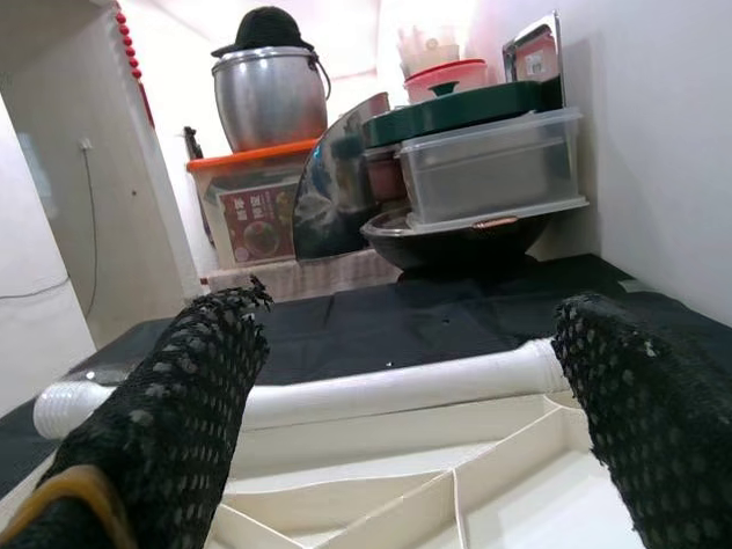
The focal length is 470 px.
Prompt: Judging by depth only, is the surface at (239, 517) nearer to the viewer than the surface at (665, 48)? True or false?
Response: True

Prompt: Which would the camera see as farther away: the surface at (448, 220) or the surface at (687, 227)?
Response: The surface at (448, 220)

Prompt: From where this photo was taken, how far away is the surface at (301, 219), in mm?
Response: 1090 millimeters

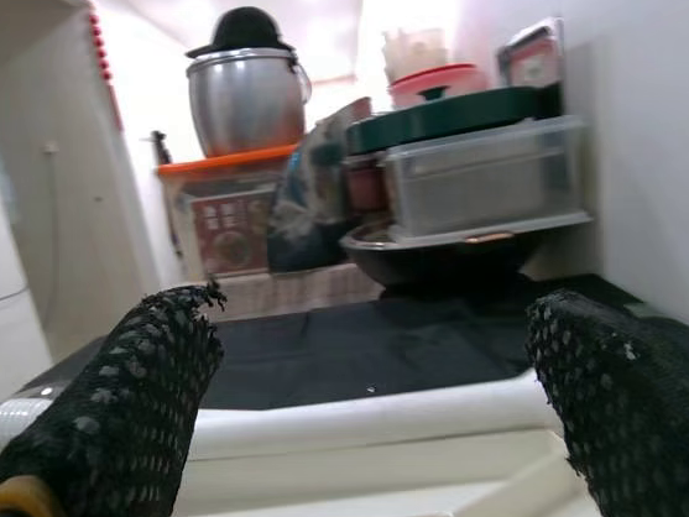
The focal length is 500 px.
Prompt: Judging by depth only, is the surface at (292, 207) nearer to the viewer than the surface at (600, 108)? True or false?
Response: False

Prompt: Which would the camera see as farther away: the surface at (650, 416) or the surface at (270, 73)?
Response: The surface at (270, 73)

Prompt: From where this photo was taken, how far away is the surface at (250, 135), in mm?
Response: 1133 millimeters

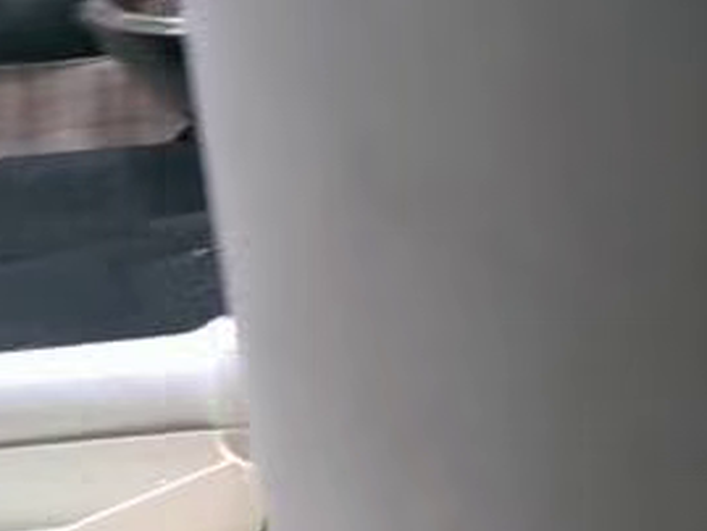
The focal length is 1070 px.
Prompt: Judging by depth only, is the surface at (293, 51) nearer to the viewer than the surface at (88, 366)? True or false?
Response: True

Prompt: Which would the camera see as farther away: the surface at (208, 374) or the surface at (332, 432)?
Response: The surface at (208, 374)

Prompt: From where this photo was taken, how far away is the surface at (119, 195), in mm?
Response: 724 millimeters

